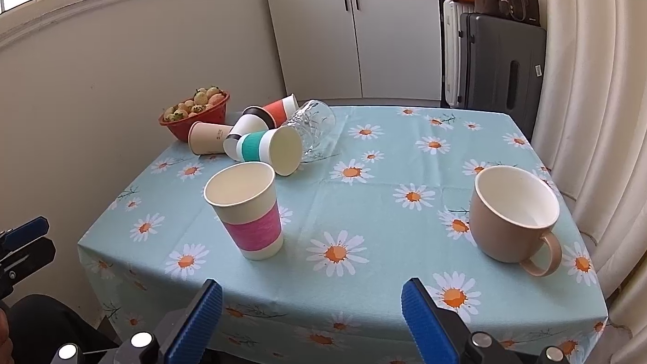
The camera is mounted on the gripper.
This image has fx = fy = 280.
> What width must the gripper clear to close on the pink-banded paper cup @ <248, 205> in centimeters? Round it.
6 cm
> Sanity check: how long is the pink-banded paper cup @ <248, 205> really in centimeters? Round it.
11 cm
> Report the depth value at the brown cup @ <514, 210>. Use centimeters. Round it.
27 cm
> How far does the camera sit from the pink-banded paper cup @ <248, 205> in centimeters? Round it.
26 cm
